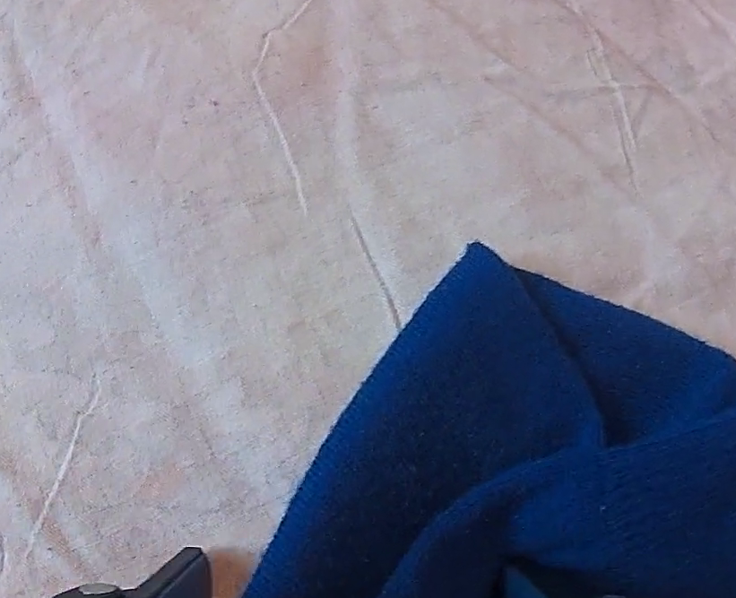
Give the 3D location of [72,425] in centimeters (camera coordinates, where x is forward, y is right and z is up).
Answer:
(15.7, -7.6, -3.0)

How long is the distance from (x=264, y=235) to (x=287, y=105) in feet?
0.15

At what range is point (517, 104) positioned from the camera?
204 millimetres

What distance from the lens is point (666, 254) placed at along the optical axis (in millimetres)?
188

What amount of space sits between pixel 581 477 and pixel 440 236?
3.28 inches

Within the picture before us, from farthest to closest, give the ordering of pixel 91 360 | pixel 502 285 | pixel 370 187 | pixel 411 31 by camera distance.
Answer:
pixel 411 31 > pixel 370 187 > pixel 91 360 > pixel 502 285

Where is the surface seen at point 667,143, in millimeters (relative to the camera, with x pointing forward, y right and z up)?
(205, 99, 55)

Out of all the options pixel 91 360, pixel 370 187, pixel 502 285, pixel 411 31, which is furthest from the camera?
pixel 411 31

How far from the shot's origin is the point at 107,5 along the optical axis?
0.694 feet

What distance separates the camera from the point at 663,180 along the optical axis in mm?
199

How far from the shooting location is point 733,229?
19.4 centimetres

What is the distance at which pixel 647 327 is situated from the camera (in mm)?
156

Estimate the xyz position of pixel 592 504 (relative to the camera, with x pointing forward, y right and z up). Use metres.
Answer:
(0.121, 0.044, -0.039)

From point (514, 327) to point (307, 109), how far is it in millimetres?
99

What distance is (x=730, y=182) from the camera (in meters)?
0.20

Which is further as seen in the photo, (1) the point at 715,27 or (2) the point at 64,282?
(1) the point at 715,27

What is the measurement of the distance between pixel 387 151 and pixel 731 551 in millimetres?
140

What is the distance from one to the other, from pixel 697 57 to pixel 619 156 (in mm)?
69

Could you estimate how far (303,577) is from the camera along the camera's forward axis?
11.2cm

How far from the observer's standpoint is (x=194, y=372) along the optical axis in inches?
6.49

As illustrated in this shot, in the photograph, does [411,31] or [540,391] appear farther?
[411,31]

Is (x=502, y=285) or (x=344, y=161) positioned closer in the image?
(x=502, y=285)

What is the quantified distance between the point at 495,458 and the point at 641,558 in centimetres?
3.9
